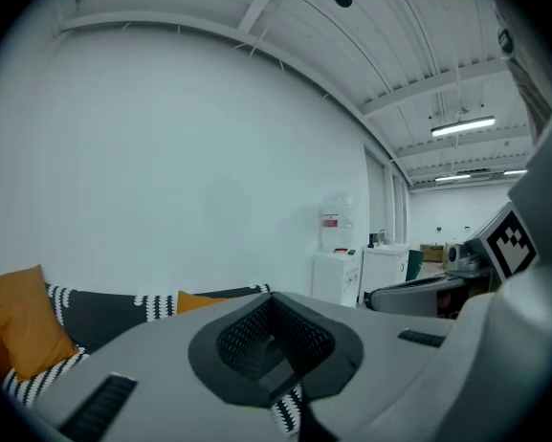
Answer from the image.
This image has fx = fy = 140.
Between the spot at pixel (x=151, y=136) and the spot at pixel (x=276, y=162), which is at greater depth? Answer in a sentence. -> I'd go with the spot at pixel (x=276, y=162).
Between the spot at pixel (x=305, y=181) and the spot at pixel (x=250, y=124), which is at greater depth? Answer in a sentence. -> I'd go with the spot at pixel (x=305, y=181).
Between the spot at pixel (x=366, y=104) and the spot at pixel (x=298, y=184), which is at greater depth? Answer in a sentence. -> I'd go with the spot at pixel (x=366, y=104).
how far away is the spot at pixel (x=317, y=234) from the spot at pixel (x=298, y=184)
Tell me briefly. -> Around 0.479 meters.
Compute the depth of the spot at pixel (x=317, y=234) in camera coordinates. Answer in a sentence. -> The depth is 1.271 meters.
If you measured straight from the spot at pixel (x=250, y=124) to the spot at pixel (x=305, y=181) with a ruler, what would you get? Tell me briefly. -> Looks like 0.638 meters.
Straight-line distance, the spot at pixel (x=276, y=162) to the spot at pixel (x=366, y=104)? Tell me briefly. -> 2.030 meters or so.
